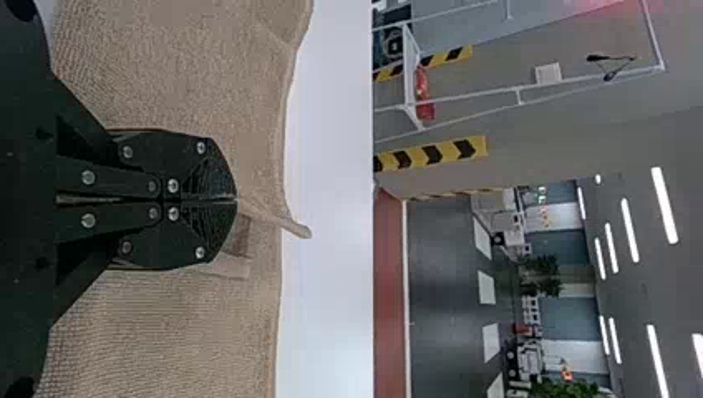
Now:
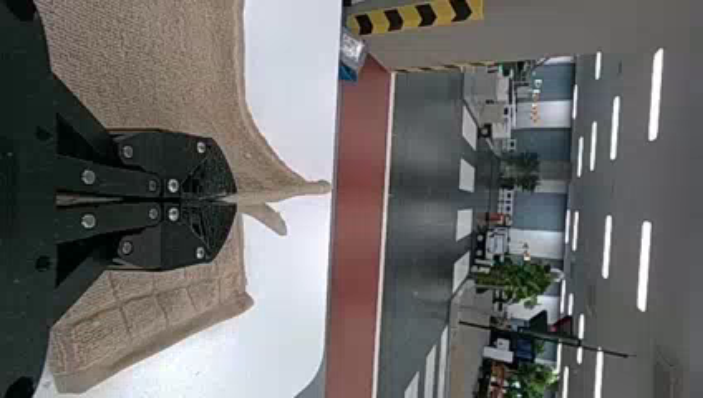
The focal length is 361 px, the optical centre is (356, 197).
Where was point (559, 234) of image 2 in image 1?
[597, 344]
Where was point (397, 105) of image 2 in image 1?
[410, 229]
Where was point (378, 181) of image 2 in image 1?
[398, 310]
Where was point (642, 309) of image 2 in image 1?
out of view
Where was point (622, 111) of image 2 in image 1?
[633, 213]
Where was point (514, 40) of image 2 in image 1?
[518, 169]
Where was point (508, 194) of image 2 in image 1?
[532, 302]
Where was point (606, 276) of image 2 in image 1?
[665, 396]
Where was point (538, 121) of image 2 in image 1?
[549, 225]
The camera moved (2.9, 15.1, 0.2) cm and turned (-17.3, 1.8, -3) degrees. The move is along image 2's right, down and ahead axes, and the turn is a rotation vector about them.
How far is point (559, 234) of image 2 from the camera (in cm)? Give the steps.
In image 1: (597, 344)
Lens distortion: small
With the camera's turn undone = (597, 344) rotated by (17.3, -1.8, 3) degrees = (559, 237)
Shift in y = 237 - 234 = 3 px, too small to triangulate
Depth by eye ~ 1357.9 cm
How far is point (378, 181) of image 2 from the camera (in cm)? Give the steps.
In image 1: (398, 310)
Lens distortion: small
With the camera's turn undone = (398, 310) rotated by (17.3, -1.8, 3) degrees = (382, 199)
Shift in y = 199 - 181 = 18 px
Pixels from centre = 199 - 197 = 2 px
Depth = (focal length * move down - pixels from centre * move ahead) / shift = (361 * 15.1 - 2 * 0.2) / 18 = (5451.1 - 0.4) / 18 = 5450.7 / 18 = 302.8 cm
